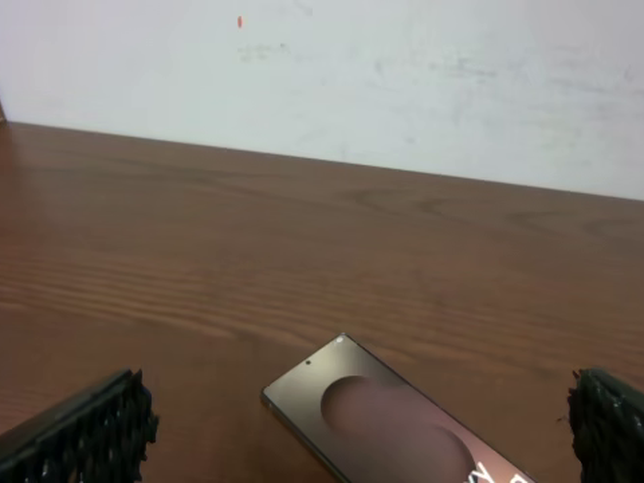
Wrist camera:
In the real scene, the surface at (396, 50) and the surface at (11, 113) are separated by 54 cm, point to point.
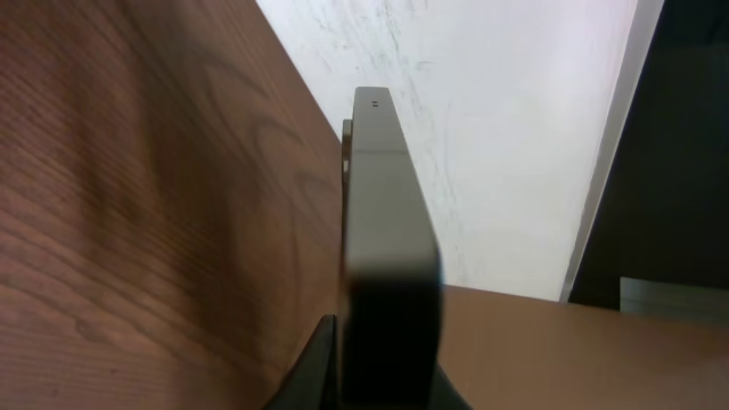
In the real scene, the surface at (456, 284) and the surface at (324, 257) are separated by 58 cm, point to point.
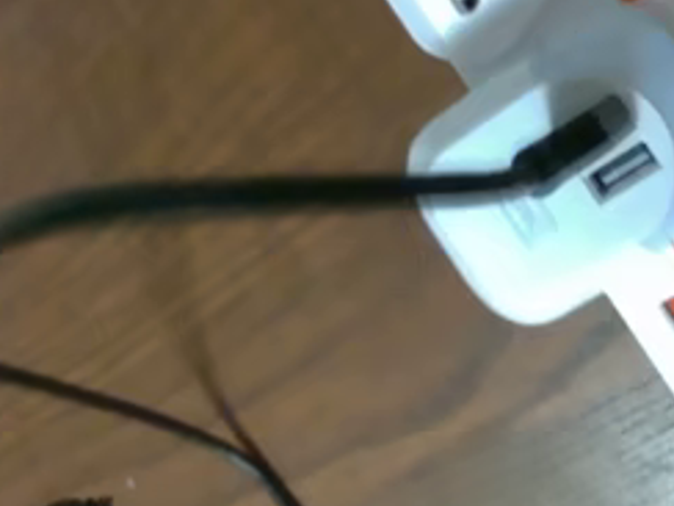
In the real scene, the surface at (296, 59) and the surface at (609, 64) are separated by 11 cm, point to point.
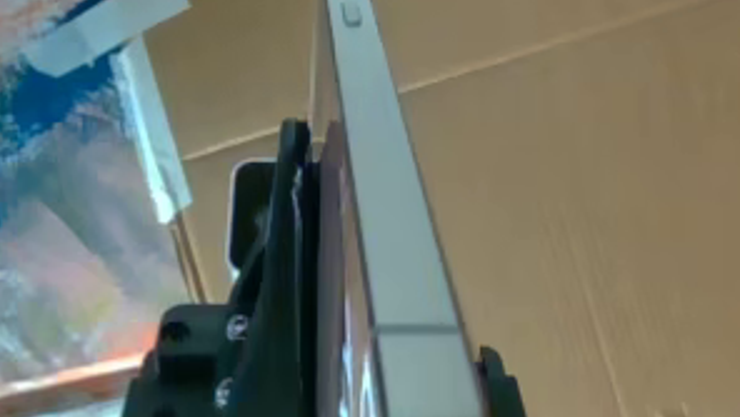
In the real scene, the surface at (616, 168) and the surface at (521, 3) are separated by 18 cm, point to point.
